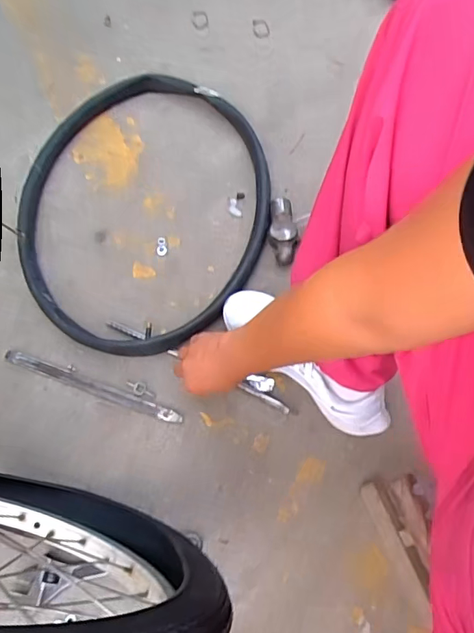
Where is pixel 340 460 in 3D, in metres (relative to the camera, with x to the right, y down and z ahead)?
(0.140, 0.195, 0.638)

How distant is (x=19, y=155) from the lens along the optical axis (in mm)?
815

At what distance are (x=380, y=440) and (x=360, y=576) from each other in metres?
0.17

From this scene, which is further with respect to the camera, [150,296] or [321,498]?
[150,296]

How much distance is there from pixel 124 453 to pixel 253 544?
0.21 metres

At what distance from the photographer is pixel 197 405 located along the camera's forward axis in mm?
671

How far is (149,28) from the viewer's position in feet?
2.96

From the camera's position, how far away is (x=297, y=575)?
1.989ft

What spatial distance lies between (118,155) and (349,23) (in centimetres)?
48.6

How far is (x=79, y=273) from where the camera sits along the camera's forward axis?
2.414ft

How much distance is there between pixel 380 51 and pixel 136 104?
58.3 cm

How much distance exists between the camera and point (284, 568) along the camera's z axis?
610 millimetres

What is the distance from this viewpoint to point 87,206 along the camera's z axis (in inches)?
30.79

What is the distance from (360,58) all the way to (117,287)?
1.969 ft

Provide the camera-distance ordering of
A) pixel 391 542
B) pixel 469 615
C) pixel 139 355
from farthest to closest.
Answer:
pixel 139 355
pixel 391 542
pixel 469 615

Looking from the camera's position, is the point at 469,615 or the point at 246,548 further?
the point at 246,548

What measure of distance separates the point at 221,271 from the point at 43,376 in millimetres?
311

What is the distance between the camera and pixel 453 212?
9.90 inches

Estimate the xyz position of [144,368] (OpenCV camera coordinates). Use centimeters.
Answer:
(-13.6, 7.6, 69.2)

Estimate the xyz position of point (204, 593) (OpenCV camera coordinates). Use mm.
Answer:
(-27, 228, 389)

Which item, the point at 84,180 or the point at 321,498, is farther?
the point at 84,180

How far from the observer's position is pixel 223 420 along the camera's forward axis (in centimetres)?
66.7

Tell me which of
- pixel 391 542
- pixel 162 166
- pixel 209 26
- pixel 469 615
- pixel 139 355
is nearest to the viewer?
pixel 469 615
